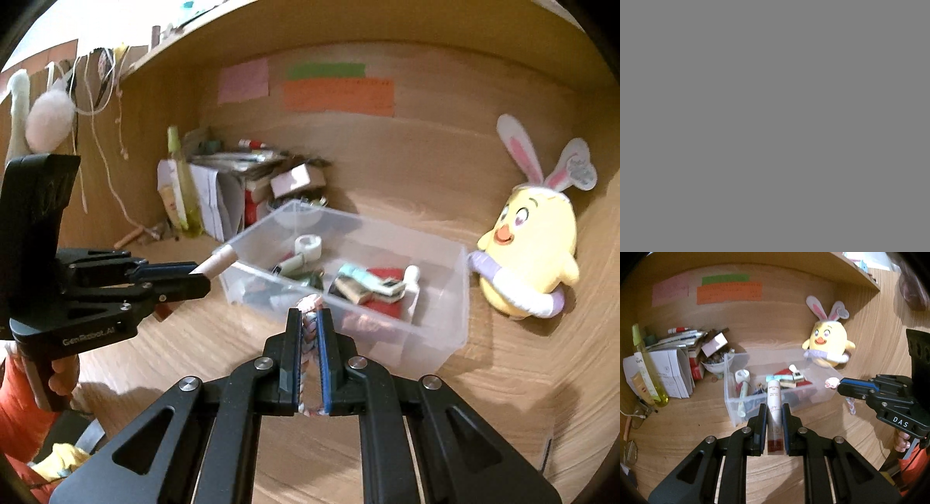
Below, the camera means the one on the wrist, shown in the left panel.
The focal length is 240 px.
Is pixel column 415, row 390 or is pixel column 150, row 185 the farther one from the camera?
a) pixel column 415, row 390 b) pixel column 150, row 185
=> b
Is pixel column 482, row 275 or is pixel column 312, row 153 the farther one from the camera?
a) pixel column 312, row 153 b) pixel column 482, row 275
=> a
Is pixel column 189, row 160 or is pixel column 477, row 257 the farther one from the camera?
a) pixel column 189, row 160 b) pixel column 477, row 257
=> a
